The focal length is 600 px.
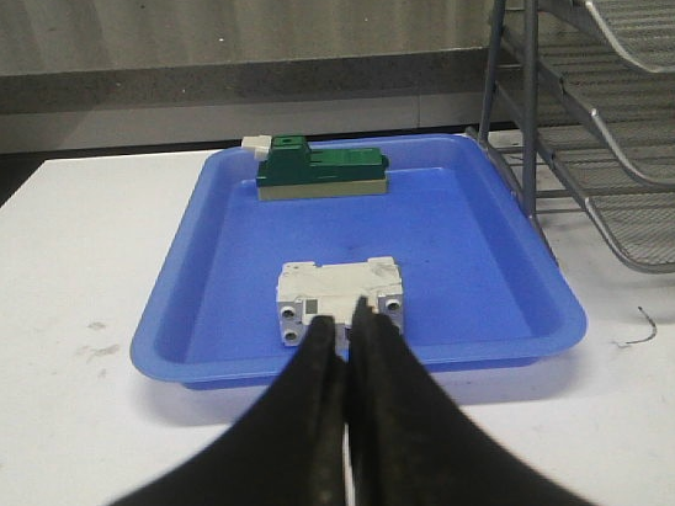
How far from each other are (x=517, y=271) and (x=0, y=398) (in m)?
0.329

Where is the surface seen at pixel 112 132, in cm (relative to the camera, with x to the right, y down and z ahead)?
(-24.9, -13.4, 67.5)

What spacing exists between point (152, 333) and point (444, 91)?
1.418ft

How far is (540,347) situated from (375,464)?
26.8 cm

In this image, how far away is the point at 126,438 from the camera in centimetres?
33.1

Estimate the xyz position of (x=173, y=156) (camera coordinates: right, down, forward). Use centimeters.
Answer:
(-18.1, -10.6, 66.7)

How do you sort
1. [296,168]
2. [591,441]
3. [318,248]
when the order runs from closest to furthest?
[591,441]
[318,248]
[296,168]

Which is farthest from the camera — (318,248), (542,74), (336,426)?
(318,248)

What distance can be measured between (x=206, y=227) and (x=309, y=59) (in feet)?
0.800

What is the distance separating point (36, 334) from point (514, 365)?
309 mm

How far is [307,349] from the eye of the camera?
0.346 ft

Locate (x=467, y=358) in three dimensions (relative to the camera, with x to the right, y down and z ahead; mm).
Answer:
(69, 56, 322)

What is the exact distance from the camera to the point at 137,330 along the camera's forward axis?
14.34 inches

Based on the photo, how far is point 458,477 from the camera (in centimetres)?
6.7

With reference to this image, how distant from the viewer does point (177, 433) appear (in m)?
0.331

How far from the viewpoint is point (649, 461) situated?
296mm

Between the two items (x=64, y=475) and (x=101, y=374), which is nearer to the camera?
(x=64, y=475)

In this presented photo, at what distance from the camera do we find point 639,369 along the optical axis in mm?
346

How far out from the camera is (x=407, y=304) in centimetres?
40.9

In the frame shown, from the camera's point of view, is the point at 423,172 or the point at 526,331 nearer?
the point at 526,331

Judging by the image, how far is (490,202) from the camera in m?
0.475

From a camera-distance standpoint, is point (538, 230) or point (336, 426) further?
point (538, 230)

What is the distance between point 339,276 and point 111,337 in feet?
0.512
